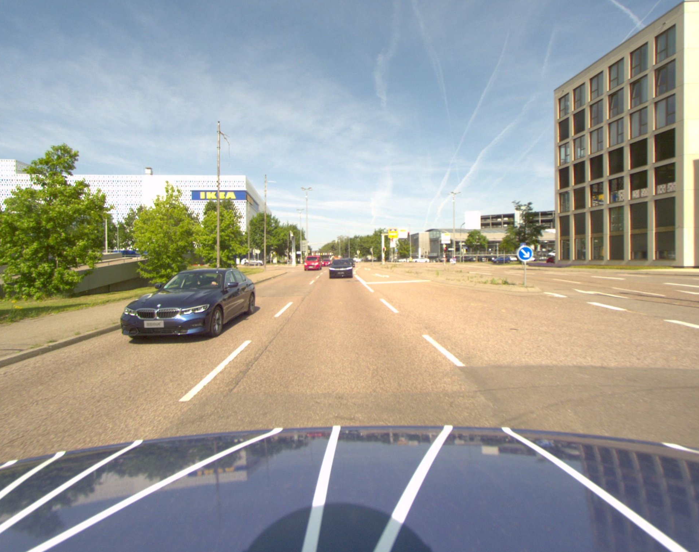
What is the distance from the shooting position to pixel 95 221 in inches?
545

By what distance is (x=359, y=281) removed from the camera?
2657 centimetres

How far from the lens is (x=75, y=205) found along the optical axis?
13.5m

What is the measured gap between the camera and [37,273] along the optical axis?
13.3 meters

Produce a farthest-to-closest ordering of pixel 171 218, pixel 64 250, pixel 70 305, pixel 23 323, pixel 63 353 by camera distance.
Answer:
pixel 171 218 → pixel 64 250 → pixel 70 305 → pixel 23 323 → pixel 63 353

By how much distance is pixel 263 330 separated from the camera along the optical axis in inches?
319

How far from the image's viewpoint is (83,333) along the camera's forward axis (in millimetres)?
7568

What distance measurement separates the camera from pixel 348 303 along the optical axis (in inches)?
531

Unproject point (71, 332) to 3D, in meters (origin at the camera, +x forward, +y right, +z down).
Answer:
(7.66, -6.59, 1.33)

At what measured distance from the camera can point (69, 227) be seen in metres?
13.5

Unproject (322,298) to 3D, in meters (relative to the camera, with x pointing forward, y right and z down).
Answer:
(13.30, -1.08, 0.89)

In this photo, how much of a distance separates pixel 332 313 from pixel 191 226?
1848 cm

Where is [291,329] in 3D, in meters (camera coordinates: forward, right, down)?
(8.26, -1.45, 1.33)

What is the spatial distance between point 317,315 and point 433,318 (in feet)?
11.4

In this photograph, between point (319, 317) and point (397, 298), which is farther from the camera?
point (397, 298)

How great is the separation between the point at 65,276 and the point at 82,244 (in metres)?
1.90

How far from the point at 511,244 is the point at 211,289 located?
62.2m

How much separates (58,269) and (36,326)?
7417mm

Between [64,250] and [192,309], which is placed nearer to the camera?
[192,309]

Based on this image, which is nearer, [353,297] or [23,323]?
[23,323]

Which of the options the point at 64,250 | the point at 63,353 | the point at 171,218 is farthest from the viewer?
the point at 171,218

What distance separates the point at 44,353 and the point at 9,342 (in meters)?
1.52

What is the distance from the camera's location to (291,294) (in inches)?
627
